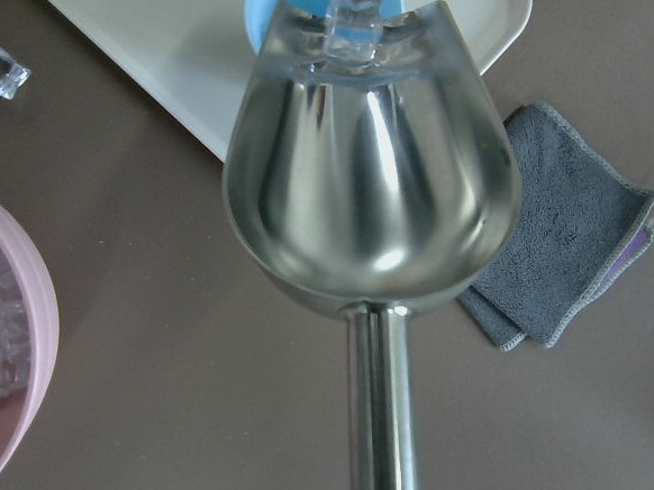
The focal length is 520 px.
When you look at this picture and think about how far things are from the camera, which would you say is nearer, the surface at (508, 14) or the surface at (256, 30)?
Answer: The surface at (256, 30).
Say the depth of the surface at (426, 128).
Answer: 15.9 centimeters.
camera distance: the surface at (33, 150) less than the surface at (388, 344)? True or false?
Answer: False.
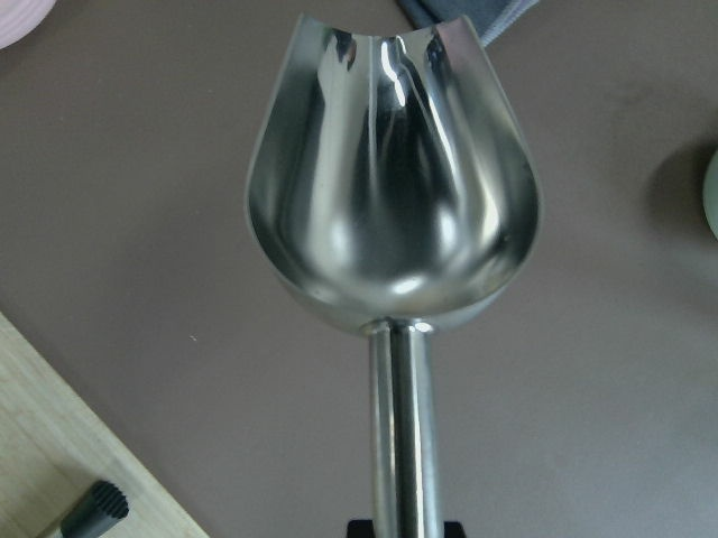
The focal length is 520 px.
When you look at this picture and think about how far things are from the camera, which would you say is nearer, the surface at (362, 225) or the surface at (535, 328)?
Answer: The surface at (362, 225).
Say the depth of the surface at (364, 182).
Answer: 15.7 centimeters.
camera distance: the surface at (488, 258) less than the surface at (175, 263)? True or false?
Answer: True.
